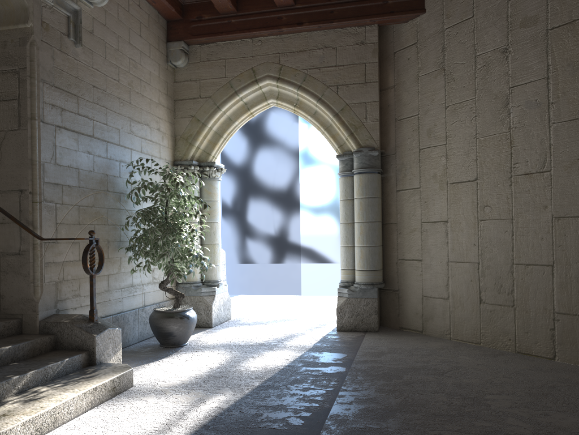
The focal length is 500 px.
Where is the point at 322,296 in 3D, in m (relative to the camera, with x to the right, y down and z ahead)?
(0.51, 0.87, 7.85)

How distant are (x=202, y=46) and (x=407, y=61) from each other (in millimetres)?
2091

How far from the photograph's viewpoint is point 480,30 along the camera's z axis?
4.07m

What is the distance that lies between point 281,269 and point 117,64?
7.51 m

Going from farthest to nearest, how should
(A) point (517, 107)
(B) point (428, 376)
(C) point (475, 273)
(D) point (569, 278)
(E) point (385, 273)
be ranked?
(E) point (385, 273) > (C) point (475, 273) > (A) point (517, 107) > (D) point (569, 278) > (B) point (428, 376)

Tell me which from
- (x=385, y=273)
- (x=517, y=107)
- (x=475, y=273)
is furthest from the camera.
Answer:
(x=385, y=273)

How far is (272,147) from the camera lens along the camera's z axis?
6.96 m

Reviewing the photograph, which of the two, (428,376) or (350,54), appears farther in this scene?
(350,54)

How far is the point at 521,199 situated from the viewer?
379 cm

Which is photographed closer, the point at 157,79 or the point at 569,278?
the point at 569,278

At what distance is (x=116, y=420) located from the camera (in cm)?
253

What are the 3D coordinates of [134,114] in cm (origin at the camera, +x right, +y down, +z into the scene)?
(-139, -113, 450)

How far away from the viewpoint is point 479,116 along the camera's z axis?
4.09 metres

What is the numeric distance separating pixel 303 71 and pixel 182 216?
6.31 ft

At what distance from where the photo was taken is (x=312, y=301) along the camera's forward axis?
23.7 ft

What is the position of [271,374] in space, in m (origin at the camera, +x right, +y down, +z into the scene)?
(-0.12, 0.89, 3.35)

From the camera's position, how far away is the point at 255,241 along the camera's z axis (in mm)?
7031

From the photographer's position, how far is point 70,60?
3.65 m

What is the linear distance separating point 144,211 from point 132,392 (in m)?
1.54

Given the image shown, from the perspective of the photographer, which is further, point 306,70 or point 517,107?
point 306,70

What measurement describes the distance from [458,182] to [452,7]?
150cm

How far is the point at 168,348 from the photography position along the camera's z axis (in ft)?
13.8

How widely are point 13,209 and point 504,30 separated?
382 centimetres
